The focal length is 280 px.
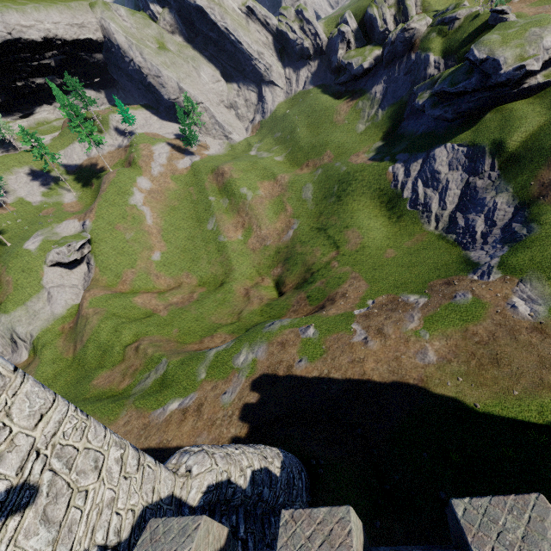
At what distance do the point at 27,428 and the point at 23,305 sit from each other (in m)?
48.6

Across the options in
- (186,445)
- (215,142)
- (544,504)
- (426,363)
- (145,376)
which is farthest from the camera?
(215,142)

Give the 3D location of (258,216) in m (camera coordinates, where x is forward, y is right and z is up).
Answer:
(50.62, -3.08, 10.84)

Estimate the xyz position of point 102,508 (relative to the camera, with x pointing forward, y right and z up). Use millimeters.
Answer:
(6094, -3837, -5151)

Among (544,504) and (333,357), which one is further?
(333,357)

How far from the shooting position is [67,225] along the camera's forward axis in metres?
51.3

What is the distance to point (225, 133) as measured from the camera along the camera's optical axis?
6819 cm

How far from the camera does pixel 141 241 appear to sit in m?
49.8

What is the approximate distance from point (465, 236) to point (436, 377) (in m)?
19.9

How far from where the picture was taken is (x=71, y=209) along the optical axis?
5559cm

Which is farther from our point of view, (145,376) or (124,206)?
(124,206)

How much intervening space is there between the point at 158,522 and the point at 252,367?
19.3m

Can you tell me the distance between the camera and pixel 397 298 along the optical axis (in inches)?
1089

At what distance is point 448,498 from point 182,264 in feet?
146

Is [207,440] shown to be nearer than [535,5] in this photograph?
Yes

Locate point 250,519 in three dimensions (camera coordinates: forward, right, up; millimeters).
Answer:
(10195, -940, -9032)

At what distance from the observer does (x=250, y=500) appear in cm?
1048

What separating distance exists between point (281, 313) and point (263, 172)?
3367cm

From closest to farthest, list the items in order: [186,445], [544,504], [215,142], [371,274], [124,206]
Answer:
[544,504] < [186,445] < [371,274] < [124,206] < [215,142]

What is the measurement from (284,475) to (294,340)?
13734 millimetres

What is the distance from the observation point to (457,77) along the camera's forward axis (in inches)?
1411

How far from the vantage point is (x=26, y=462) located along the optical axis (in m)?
5.07

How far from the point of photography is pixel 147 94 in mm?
67875
